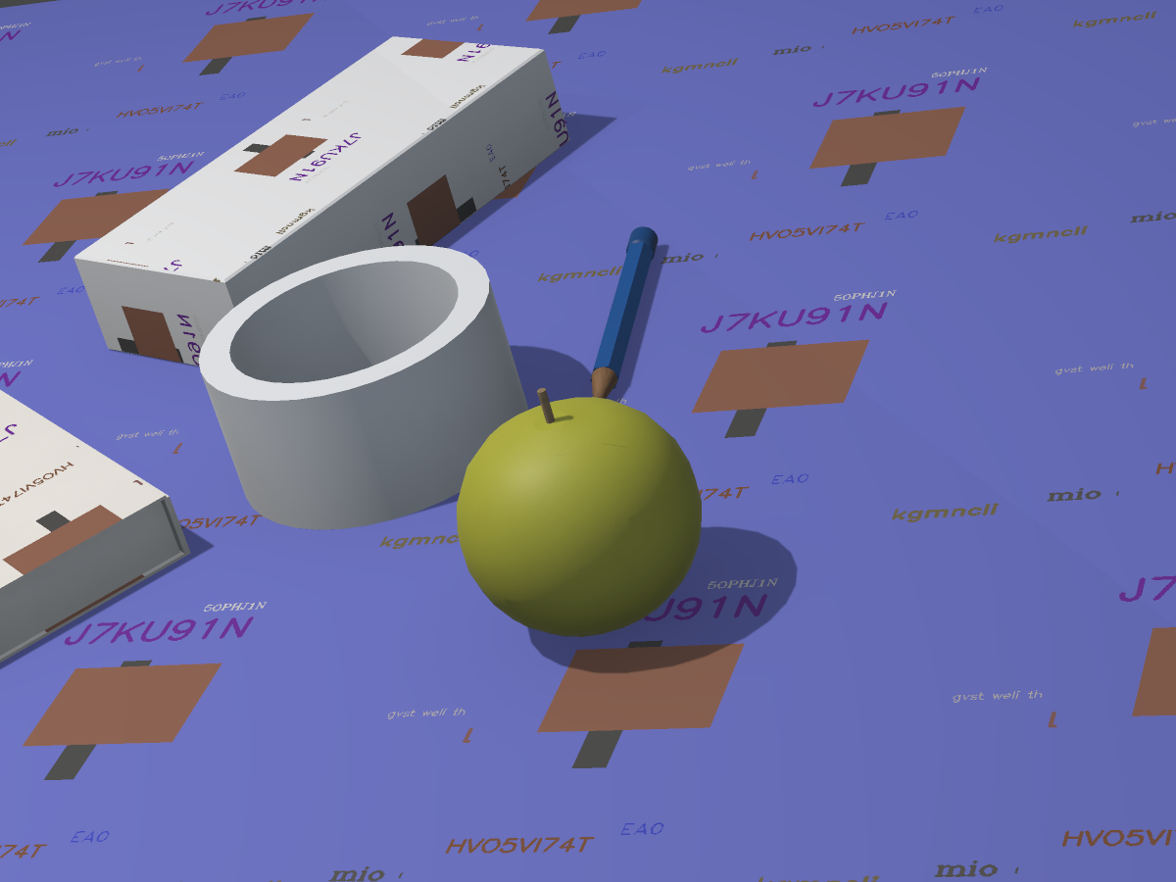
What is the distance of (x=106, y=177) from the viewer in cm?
126.9

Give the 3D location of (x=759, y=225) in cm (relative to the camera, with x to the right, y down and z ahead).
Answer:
(6.0, -7.5, 108.0)

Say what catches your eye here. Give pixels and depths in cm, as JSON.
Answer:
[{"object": "pencil", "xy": [623, 311], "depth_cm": 102.9}, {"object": "box", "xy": [326, 186], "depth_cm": 110.3}]

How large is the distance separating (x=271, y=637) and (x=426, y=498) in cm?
7.3

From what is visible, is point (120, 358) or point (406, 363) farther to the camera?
point (120, 358)

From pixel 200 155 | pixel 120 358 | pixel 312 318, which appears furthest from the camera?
pixel 200 155

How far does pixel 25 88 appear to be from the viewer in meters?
1.383

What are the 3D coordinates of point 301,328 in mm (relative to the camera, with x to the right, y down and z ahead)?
(-95, -37, 1024)

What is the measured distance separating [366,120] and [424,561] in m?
0.260

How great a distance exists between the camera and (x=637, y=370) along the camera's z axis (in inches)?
39.81

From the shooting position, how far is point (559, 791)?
822 millimetres

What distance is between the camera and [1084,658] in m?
0.813

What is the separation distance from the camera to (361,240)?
1104 mm

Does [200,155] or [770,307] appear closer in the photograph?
[770,307]

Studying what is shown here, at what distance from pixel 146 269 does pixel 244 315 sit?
8.7cm

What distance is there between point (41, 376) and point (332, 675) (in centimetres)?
27.1

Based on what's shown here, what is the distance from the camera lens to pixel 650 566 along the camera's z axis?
0.852 meters

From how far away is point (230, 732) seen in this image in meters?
0.887
